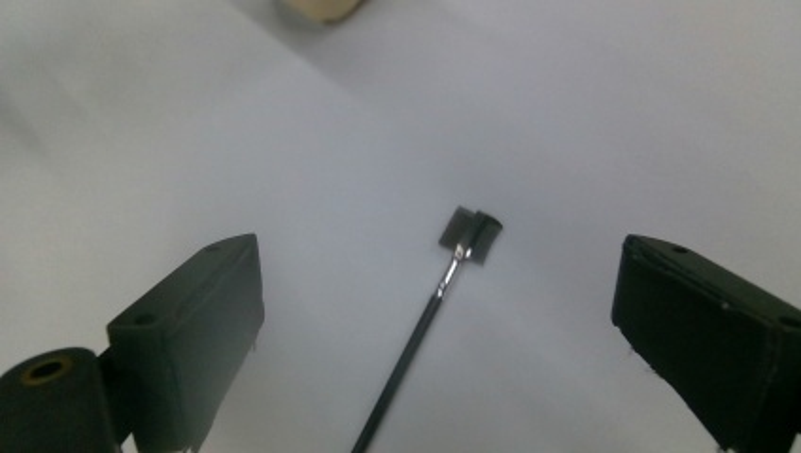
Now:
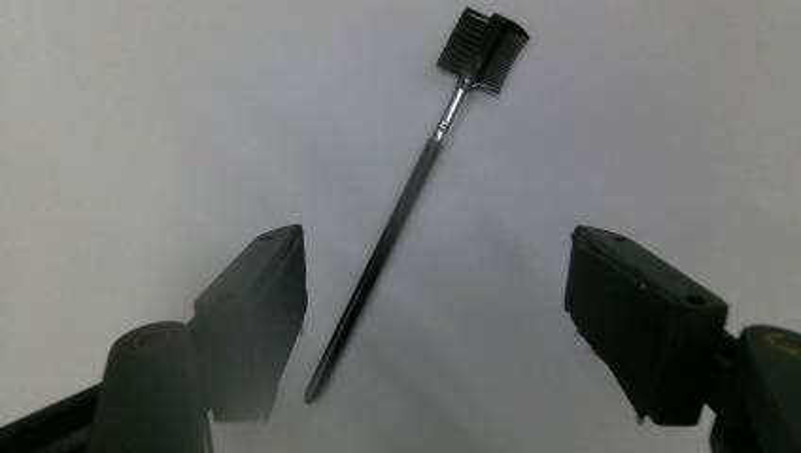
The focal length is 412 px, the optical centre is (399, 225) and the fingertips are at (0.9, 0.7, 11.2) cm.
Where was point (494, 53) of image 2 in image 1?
[478, 236]
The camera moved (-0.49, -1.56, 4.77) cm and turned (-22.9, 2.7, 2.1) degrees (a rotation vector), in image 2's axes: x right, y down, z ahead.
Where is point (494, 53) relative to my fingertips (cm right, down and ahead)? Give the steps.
Same point in image 1: (478, 236)
Lens distortion: small
Corrected for the turn = (478, 236) rotated by (22.9, -2.7, -2.1) degrees = (460, 62)
Parallax in x = 460 - 494 = -34 px
Pixels from centre = 460 - 399 = 61 px
Depth = (focal length * move right - pixels from centre * move ahead) / parallax = (412 * (-0.49) - 61 * 4.77) / (-34) = (-201.88 - 290.97) / (-34) = -492.85 / (-34) = 14.5 cm
Right of the camera = (x - centre x) * depth / focal length = (494 - 399) * 14.5 / 412 = 3.3 cm
Down from the camera = (y - centre y) * depth / focal length = (53 - 225) * 14.5 / 412 = -6.1 cm
From the fingertips = (right, down, depth) - fingertips = (3.3, -6.1, 14.5) - (0.9, 0.7, 11.2) = (2.4, -6.8, 3.3) cm
Would the fingertips close on that exact spot? no
